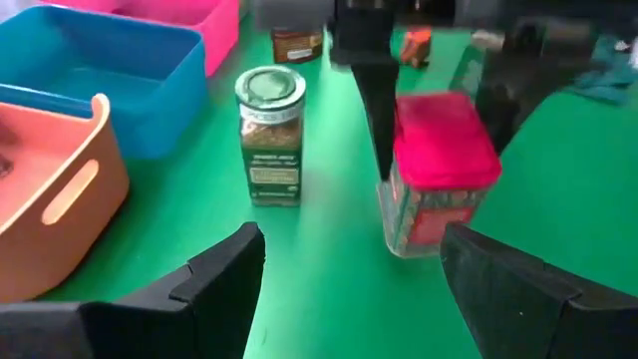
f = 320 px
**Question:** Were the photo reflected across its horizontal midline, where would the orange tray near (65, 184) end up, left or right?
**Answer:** left

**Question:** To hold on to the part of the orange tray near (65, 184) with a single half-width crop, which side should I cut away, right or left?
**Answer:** right

